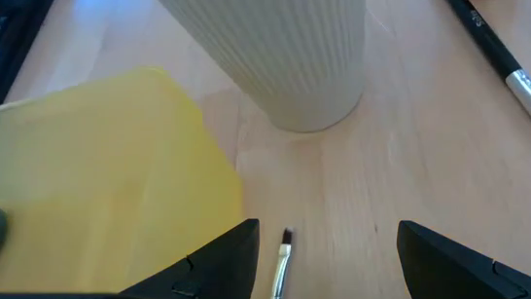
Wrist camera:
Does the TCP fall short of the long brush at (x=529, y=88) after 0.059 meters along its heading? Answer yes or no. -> no
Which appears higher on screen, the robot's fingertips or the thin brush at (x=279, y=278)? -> the robot's fingertips
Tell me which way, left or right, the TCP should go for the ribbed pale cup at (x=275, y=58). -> left
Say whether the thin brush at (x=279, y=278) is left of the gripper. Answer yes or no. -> yes
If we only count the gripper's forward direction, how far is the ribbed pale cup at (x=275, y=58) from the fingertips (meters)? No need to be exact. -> 0.02 meters
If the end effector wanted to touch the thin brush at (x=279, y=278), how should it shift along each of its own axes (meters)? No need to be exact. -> left by 0.02 meters, down by 0.03 meters and forward by 0.02 meters
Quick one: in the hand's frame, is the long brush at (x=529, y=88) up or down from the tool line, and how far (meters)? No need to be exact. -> up by 0.05 meters
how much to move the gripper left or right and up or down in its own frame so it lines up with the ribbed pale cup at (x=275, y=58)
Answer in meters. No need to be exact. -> left by 0.02 meters and up by 0.06 meters
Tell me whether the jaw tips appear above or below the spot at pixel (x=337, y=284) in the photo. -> above
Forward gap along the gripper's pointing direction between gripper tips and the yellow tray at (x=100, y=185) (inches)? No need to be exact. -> 3 inches
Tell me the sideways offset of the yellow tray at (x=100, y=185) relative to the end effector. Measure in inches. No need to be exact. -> left by 5 inches
